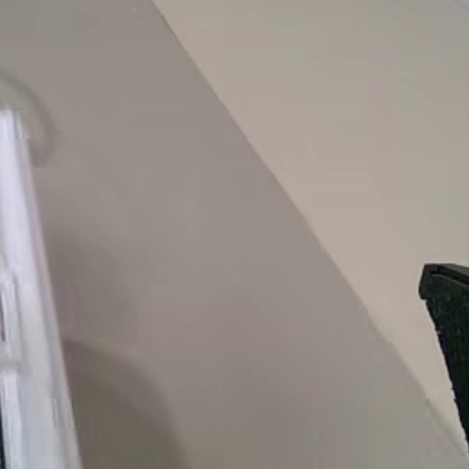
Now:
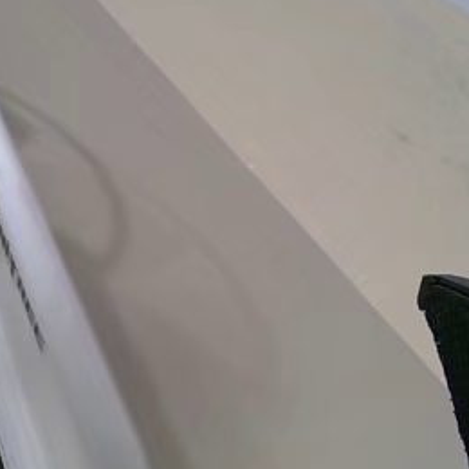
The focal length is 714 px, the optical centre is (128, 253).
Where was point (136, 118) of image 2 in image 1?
[240, 234]
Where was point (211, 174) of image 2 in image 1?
[314, 302]
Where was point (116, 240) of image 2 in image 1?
[196, 370]
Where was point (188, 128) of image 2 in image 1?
[295, 250]
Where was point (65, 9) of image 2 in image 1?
[185, 116]
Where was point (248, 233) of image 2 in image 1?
[345, 375]
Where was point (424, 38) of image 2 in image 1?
out of view
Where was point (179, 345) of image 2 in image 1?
out of view
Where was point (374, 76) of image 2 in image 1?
out of view
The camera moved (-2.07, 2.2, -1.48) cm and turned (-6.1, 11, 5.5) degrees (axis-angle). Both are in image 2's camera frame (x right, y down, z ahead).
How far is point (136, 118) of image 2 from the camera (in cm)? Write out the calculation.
In image 1: (240, 234)
Lens distortion: small
With the camera's turn undone = (240, 234) rotated by (6.1, -11, -5.5) degrees = (96, 154)
Shift in x = 96 - 136 = -40 px
Pixels from centre = 96 - 128 = -32 px
Depth = (focal length * move right - pixels from centre * move ahead) / shift = (714 * (-2.07) - (-32) * (-1.48)) / (-40) = (-1477.98 - 47.36) / (-40) = -1525.34 / (-40) = 38.1 cm
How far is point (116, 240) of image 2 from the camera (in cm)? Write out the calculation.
In image 1: (196, 370)
Lens distortion: small
With the camera's turn undone = (196, 370) rotated by (6.1, -11, -5.5) degrees = (66, 292)
Shift in y = 292 - 240 = 52 px
Pixels from centre = 292 - 253 = 39 px
Depth = (focal length * move down - pixels from centre * move ahead) / shift = (714 * 2.2 - 39 * (-1.48)) / 52 = (1570.8 - (-57.72)) / 52 = 1628.52 / 52 = 31.3 cm
